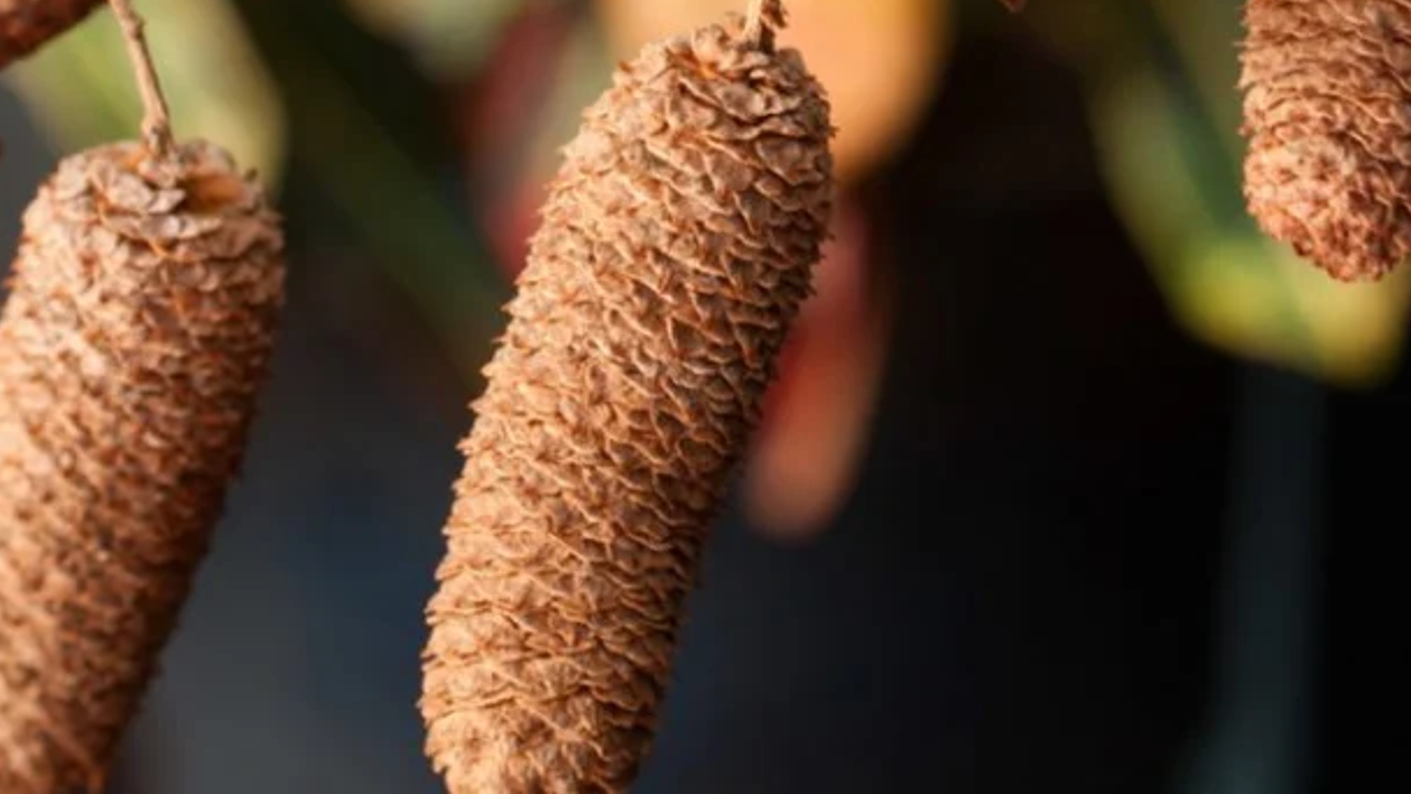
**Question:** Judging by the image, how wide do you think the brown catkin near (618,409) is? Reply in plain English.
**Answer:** The width across the brown catkin near (618,409) works out to 1.0cm.

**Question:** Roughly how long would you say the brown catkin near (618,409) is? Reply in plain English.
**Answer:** Measured along its longest side, the brown catkin near (618,409) is about 2.9cm.

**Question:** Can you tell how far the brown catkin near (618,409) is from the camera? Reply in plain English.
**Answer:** Seen from the camera, the brown catkin near (618,409) lies at a depth of 11.8cm.

